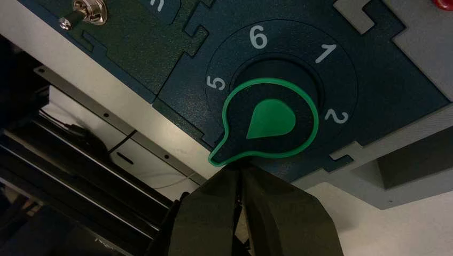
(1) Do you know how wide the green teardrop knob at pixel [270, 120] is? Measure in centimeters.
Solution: 4.0 cm.
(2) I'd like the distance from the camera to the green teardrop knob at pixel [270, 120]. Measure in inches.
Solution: 3.7 in.
